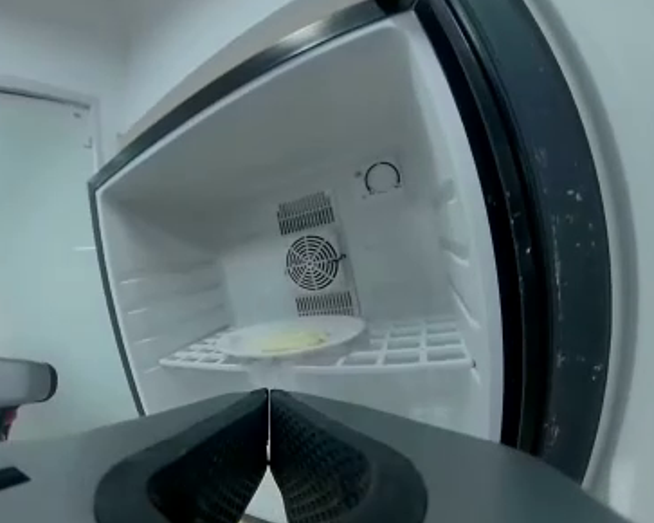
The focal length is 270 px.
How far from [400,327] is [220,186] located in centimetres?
29.1

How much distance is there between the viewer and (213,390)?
374 mm

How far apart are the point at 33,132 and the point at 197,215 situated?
1478 mm

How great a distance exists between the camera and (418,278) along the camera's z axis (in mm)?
355

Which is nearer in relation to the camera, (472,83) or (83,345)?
(472,83)

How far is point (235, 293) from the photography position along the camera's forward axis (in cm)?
45.0

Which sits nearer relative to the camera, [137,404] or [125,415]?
[137,404]

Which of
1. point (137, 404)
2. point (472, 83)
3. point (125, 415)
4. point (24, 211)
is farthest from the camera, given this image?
point (125, 415)

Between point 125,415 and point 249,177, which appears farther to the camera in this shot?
point 125,415

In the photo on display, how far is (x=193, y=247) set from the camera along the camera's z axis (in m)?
0.397

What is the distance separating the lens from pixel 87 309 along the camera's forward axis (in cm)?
103.9

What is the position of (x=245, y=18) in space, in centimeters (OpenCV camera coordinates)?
(-32.0, -111.6, 96.2)

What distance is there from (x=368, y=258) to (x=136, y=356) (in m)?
0.329

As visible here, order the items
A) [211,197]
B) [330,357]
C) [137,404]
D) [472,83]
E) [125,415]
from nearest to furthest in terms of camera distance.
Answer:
[472,83] → [330,357] → [137,404] → [211,197] → [125,415]

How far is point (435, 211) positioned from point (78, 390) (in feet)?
5.193

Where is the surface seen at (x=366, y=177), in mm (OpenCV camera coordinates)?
(55, -112, 361)

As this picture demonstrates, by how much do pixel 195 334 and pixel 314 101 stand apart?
13.65 inches

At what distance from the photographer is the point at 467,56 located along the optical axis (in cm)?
9.9

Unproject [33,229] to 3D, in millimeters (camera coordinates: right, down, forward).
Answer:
(-1374, -157, 833)

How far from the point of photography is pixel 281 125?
9.25 inches

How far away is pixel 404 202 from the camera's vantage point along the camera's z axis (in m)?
0.350

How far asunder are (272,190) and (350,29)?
0.916 feet

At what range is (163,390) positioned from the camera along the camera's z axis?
29.6cm
